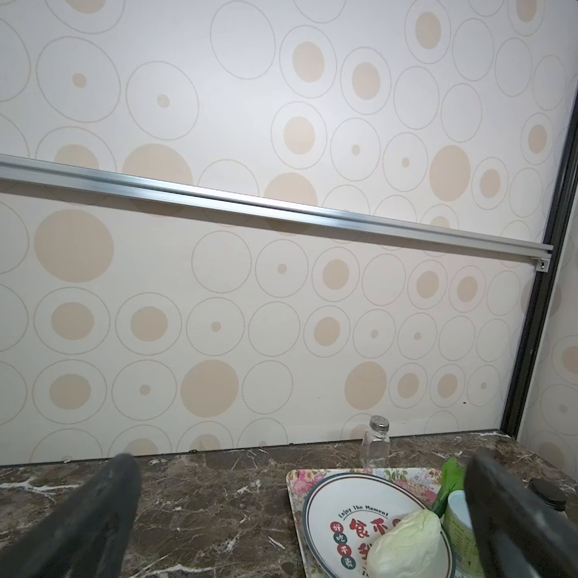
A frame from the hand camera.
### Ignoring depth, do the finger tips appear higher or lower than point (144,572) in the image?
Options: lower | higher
higher

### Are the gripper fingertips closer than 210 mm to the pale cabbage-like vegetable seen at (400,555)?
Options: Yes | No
No

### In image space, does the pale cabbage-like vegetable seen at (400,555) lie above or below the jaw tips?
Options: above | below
below

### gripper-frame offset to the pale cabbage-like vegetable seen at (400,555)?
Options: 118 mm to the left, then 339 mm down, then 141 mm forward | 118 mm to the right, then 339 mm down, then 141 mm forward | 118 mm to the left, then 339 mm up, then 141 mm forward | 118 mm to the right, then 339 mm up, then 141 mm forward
118 mm to the right, then 339 mm down, then 141 mm forward

